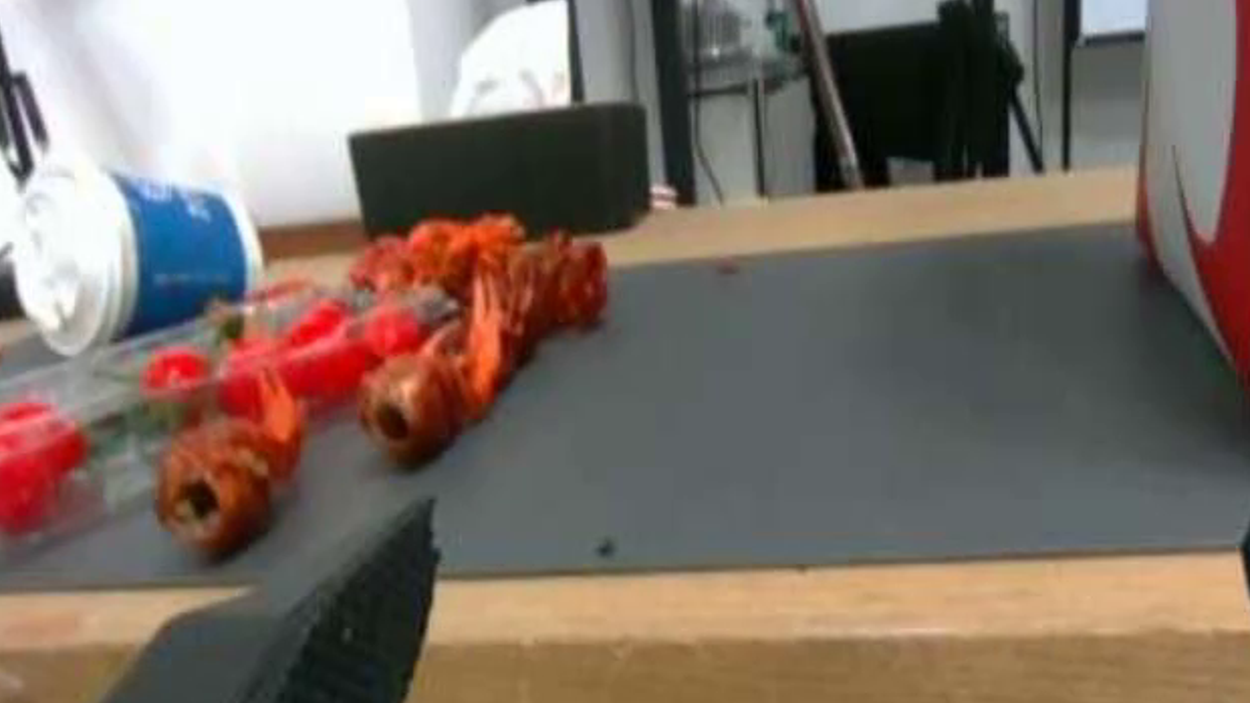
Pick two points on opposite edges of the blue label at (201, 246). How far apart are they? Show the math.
Real size: about 7.2 cm
Edges: (136, 253), (242, 242)
Size in pixels = sqrt((242 - 136)^2 + (253 - 242)^2) = 107 px
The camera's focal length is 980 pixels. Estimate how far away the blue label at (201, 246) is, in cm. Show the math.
Distance from the camera = focal length * real size / size in pixels = 980 * 7.2 / 107 = 65.9 cm
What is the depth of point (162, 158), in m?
0.991
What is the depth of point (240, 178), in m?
0.956
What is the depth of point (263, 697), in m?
0.086
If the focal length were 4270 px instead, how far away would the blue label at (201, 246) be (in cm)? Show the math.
Distance from the camera = focal length * real size / size in pixels = 4270 * 7.2 / 107 = 287.3 cm
